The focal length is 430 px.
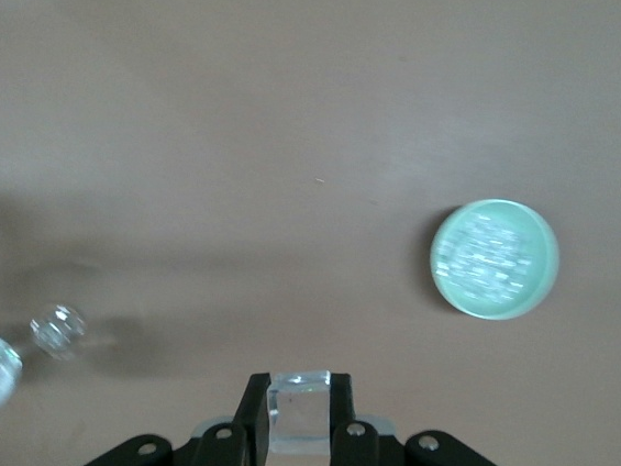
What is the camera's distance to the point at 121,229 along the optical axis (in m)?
0.536

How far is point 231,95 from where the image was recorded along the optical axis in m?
0.517

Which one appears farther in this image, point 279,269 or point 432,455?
point 279,269

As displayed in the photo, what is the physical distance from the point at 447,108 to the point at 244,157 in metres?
0.251

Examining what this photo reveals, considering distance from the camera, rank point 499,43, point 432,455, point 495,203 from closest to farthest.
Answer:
1. point 432,455
2. point 495,203
3. point 499,43

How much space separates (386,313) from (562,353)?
230 millimetres

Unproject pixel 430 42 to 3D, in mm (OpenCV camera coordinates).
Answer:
(142, -225, 499)

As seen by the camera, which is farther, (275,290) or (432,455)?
(275,290)

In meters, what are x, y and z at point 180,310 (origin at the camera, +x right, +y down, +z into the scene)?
(-0.163, 0.098, 0.541)

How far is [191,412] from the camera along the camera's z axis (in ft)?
1.805

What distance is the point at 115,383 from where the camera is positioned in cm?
55.3

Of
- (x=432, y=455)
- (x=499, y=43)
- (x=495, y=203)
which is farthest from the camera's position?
(x=499, y=43)

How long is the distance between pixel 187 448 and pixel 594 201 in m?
0.551

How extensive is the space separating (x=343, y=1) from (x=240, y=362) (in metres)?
0.456

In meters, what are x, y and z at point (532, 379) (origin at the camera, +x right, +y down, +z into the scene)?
(0.283, 0.187, 0.524)

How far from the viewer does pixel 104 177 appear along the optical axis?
53.2cm

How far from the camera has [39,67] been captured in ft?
1.726

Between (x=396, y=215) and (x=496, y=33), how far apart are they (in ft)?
0.801

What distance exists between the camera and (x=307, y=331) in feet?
1.751

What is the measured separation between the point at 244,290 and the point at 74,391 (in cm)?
26.3

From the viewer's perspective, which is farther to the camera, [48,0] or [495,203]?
[48,0]

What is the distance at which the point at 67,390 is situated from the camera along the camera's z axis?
55.7cm

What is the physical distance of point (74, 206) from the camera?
0.537m
